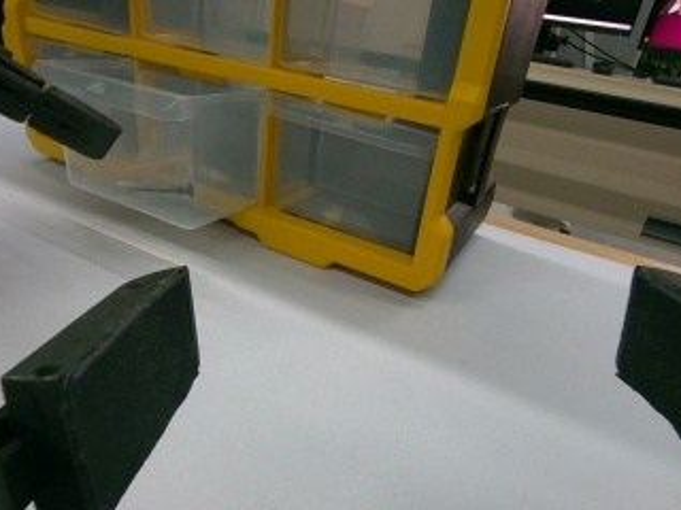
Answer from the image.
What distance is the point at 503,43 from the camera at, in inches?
9 in from the camera.

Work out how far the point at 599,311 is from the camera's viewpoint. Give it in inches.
It's about 12 in away.

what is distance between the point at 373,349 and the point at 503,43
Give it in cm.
Just about 18 cm.

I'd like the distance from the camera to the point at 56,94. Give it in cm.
Looks like 26 cm.

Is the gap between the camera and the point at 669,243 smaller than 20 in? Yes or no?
No

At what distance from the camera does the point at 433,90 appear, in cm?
Close to 25 cm.

